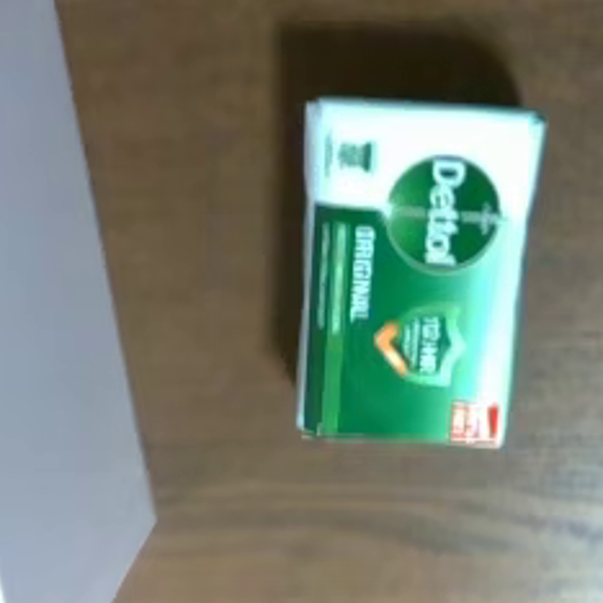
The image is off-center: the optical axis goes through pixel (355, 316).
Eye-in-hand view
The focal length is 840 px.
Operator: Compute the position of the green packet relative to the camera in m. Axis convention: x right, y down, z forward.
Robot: (0.016, -0.035, 0.198)
